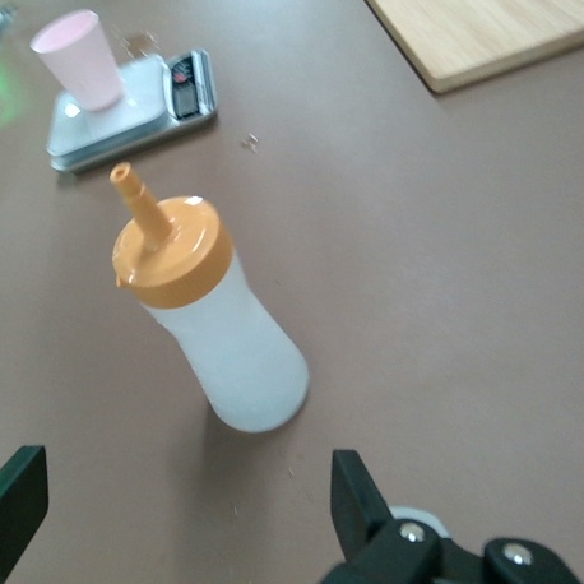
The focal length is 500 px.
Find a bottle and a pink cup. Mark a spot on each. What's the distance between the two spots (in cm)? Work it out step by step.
Bottle: at (176, 259), depth ≈ 20.6 cm
Pink cup: at (72, 45), depth ≈ 49.9 cm
Difference across the image ≈ 26.8 cm
Depth difference = 49.9 - 20.6 = 29.3 cm
Distance = sqrt(difference across the image^2 + depth difference^2) = sqrt(26.8^2 + 29.3^2) = 39.7 cm
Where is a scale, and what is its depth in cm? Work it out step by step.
Pixel: (167, 100)
Edge pixels: (49, 138), (210, 77)
Apparent size = sqrt((210 - 49)^2 + (138 - 77)^2) = 172 px
Real size ≈ 20.1 cm
Depth = focal length * real size / apparent size = 500 * 20.1 / 172 = 58.4 cm
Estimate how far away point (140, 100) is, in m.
0.554
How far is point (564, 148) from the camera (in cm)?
37.2
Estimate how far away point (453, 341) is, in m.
0.313
